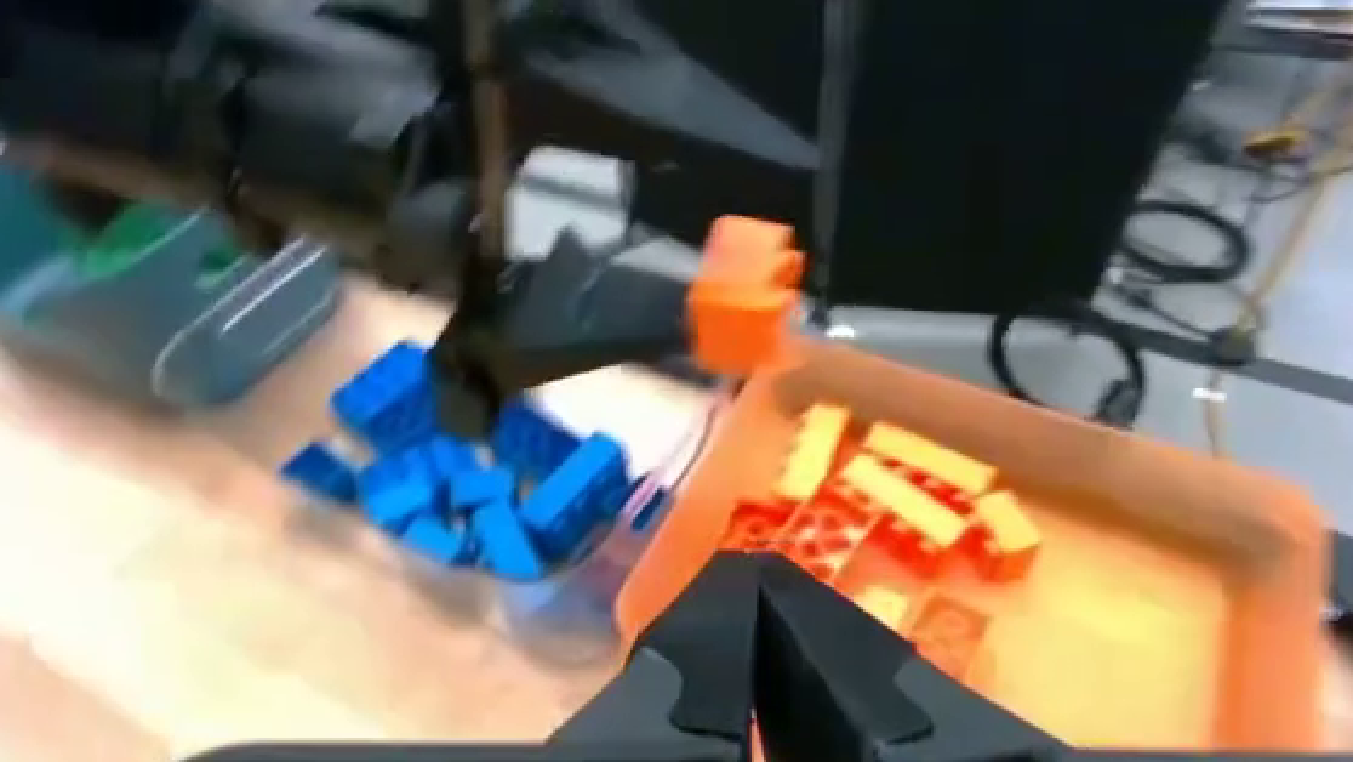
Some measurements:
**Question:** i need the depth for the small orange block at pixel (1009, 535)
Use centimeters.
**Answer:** 37.1

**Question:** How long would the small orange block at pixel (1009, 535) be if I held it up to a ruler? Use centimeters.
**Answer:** 4.2

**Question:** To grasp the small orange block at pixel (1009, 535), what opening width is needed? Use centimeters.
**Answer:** 2.7

